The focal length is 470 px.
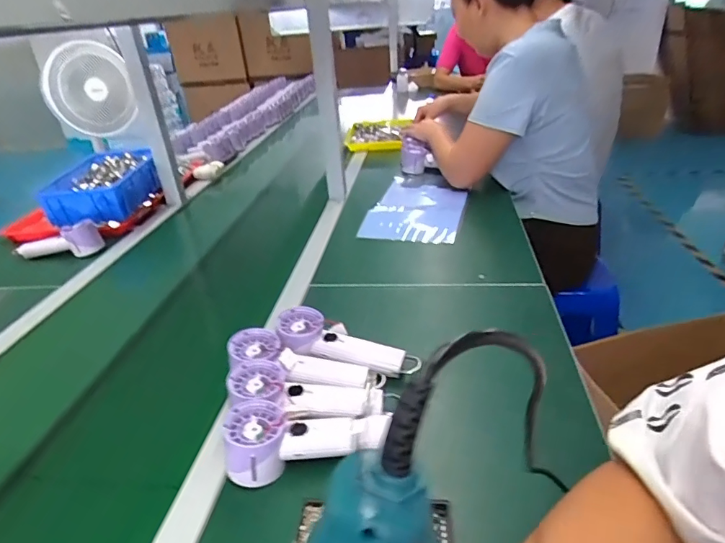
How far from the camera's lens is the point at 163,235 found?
4.067 feet

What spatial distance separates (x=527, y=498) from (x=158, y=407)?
4.216 ft

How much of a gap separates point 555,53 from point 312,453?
3.094ft

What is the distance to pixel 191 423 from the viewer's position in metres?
1.517

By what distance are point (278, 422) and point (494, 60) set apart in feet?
2.833

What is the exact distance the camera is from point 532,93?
105.9 centimetres

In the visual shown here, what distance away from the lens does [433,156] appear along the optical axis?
1.244 metres

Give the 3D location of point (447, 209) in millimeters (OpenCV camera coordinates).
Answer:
(190, -138, 1051)

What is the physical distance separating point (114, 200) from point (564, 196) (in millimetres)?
996

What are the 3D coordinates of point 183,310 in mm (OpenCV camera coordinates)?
(-539, 116, 1408)

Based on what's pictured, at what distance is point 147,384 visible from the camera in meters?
1.421

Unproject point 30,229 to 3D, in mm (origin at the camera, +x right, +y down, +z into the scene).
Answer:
(-787, -100, 1111)

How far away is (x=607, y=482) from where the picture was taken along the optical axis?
0.352 m

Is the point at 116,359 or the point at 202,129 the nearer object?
the point at 116,359

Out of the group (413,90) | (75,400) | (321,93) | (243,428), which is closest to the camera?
(243,428)

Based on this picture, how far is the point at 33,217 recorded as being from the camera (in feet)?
3.672

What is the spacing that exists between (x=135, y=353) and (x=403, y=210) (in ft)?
3.005

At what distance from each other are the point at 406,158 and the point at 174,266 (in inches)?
28.24

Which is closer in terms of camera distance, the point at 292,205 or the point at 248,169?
the point at 248,169

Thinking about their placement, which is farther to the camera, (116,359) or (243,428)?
(116,359)

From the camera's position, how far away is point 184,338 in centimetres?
144.3

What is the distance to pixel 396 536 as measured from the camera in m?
0.149

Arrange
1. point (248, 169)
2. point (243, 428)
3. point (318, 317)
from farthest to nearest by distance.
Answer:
1. point (248, 169)
2. point (318, 317)
3. point (243, 428)
